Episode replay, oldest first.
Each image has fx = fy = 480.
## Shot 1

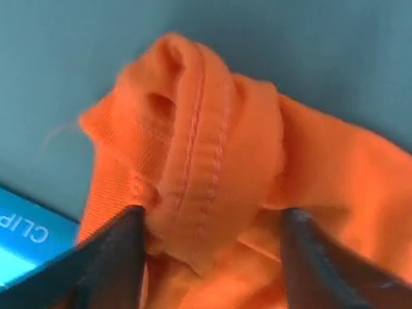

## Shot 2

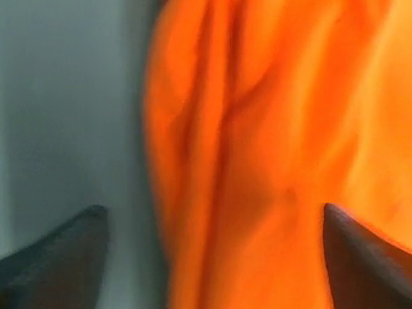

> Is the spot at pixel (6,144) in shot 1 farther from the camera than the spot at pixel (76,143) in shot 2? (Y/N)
Y
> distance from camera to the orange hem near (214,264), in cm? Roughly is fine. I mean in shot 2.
15
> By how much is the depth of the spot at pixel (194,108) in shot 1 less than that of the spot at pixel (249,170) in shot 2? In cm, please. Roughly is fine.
2
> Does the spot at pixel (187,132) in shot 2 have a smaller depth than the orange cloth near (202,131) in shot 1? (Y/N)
N
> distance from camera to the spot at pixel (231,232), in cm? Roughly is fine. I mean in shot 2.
14
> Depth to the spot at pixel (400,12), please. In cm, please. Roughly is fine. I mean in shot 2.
14
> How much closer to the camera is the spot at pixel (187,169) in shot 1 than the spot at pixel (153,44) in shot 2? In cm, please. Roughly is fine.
3
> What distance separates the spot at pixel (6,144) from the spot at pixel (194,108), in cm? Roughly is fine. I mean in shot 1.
9
